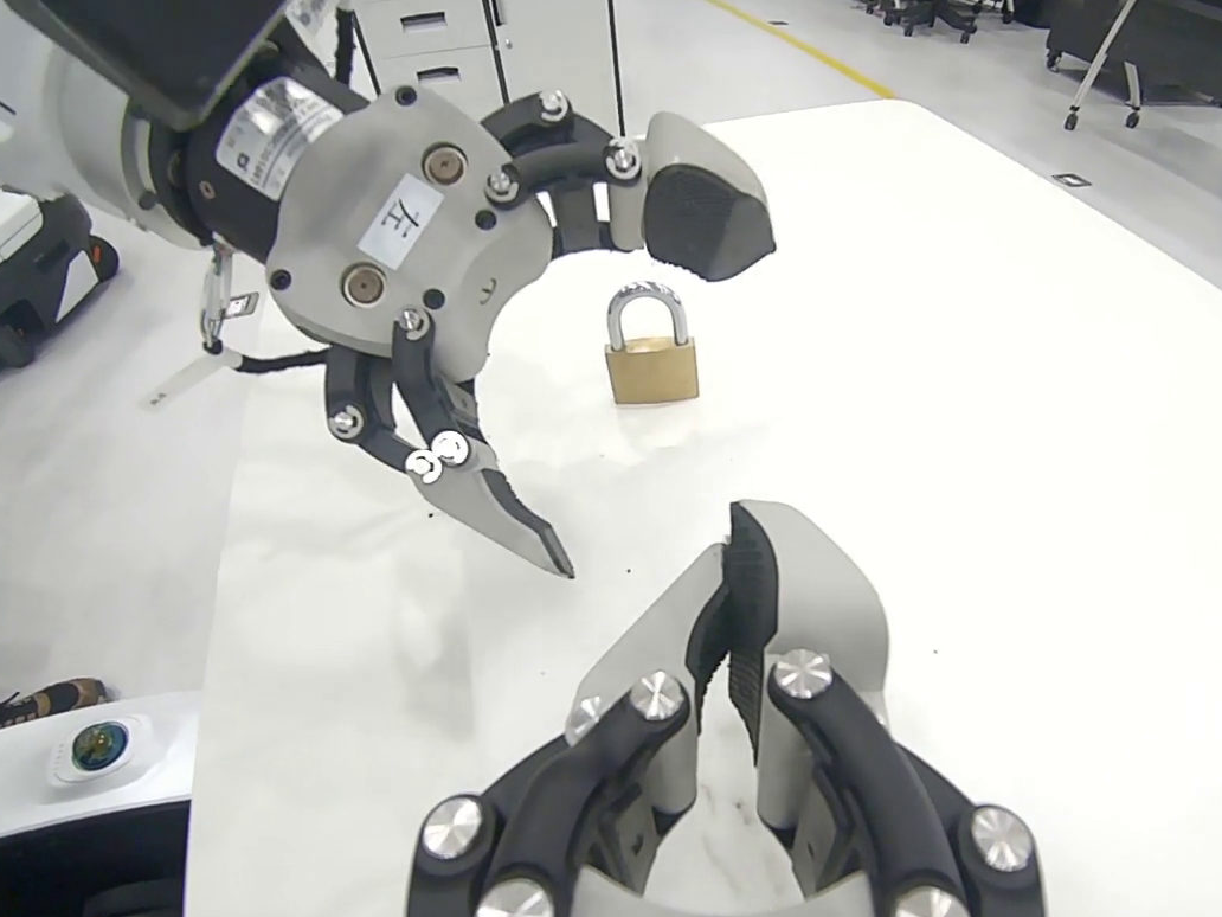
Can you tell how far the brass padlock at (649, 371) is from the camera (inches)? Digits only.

11.4

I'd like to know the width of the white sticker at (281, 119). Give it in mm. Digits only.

19

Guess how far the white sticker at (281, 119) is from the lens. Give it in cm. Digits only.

13.9

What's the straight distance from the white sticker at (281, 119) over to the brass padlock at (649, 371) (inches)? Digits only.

6.9

